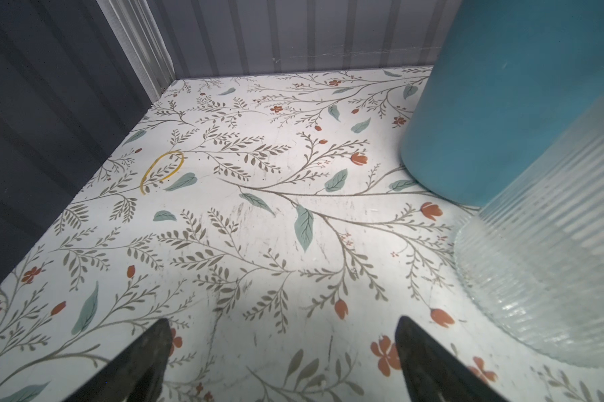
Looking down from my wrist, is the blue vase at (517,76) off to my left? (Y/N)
N
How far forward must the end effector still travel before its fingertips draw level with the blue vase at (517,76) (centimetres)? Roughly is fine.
6 centimetres
